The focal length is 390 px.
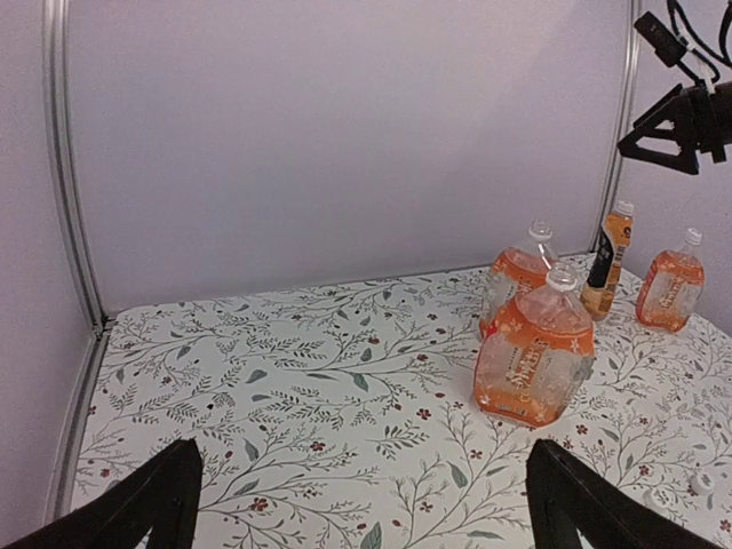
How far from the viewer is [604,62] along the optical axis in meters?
0.721

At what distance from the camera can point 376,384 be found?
46.4 cm

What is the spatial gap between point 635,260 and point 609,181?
221 millimetres

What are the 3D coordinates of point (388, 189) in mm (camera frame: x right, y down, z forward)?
(45, -141, 674)

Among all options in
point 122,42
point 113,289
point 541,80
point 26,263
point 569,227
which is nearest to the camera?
point 26,263

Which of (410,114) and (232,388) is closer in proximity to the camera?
(232,388)

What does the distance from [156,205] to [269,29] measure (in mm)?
318

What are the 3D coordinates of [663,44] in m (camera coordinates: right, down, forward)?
(0.271, -0.203, 0.236)

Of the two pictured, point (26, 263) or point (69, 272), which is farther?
point (69, 272)

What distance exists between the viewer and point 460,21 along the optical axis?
57.9 cm

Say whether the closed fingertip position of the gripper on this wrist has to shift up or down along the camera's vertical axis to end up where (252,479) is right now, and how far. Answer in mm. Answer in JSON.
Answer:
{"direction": "down", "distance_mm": 150}

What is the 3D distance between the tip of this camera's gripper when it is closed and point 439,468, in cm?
30.8

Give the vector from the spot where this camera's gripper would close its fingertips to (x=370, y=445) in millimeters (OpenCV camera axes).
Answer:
(7, 131, 285)

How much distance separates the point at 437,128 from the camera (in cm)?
65.7

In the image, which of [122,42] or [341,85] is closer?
[122,42]

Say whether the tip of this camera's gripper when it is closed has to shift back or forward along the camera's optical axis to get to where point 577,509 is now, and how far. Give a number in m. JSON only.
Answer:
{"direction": "back", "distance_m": 0.028}

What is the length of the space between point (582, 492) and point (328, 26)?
2.058ft

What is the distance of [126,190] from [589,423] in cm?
72.1

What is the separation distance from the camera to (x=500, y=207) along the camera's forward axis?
2.568ft

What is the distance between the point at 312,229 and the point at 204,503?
18.27 inches

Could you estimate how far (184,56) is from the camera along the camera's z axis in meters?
0.466

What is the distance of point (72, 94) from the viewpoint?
421 mm

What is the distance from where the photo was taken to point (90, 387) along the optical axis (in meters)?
0.409

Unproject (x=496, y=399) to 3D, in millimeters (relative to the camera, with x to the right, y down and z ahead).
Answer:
(152, 147, 408)

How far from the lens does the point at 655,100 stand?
0.714 m

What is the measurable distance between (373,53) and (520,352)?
0.494m

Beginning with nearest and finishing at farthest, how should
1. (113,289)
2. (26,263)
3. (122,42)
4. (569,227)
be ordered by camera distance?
(26,263), (122,42), (113,289), (569,227)
